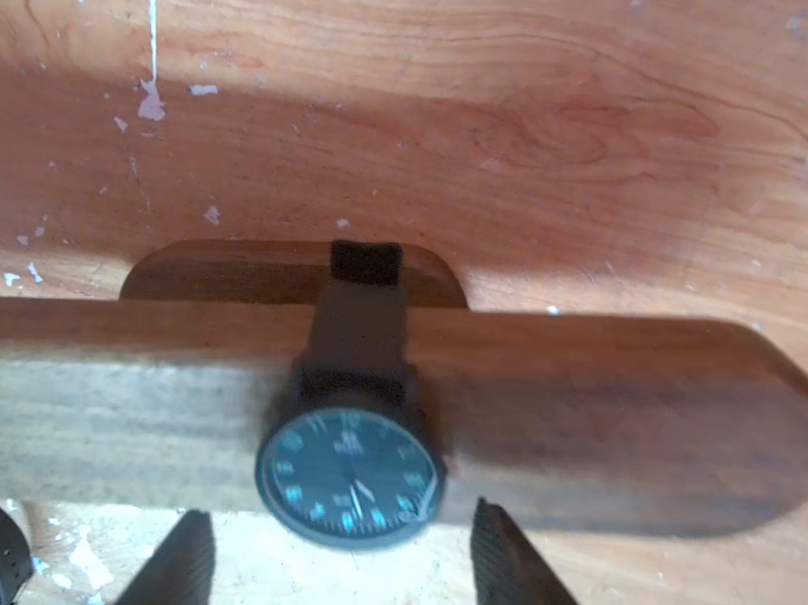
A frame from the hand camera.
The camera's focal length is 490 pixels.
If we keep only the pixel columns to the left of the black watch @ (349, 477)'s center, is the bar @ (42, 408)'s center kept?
Yes.
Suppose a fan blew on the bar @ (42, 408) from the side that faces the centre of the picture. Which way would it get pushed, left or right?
Left.
